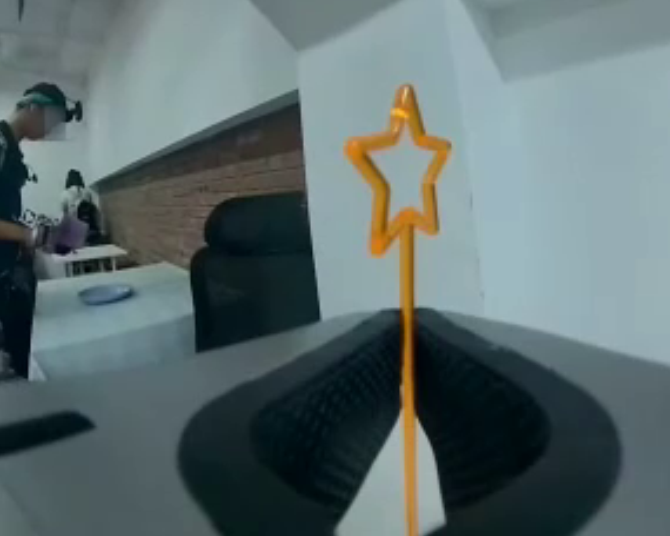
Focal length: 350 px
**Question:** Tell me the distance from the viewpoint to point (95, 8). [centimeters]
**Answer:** 274.4 cm

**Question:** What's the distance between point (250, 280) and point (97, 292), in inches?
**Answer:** 37.1 in

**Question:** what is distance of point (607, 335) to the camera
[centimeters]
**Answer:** 53.7 cm

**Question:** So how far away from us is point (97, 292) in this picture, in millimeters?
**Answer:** 1535 mm

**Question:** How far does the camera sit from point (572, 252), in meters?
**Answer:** 0.545 m

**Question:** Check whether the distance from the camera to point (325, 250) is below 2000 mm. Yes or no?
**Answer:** yes

